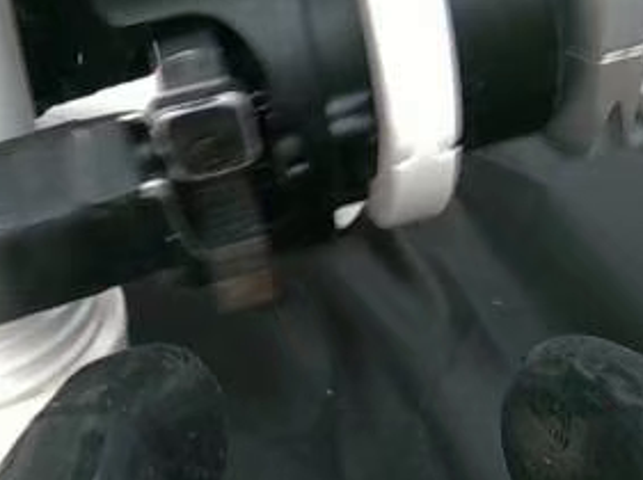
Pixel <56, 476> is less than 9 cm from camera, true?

Yes.

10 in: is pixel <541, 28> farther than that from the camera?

No.

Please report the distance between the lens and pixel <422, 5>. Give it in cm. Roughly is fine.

13 cm.

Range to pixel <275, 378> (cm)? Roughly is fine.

22 cm.

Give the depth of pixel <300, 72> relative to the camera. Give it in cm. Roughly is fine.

13 cm.

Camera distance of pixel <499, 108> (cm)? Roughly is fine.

14 cm.

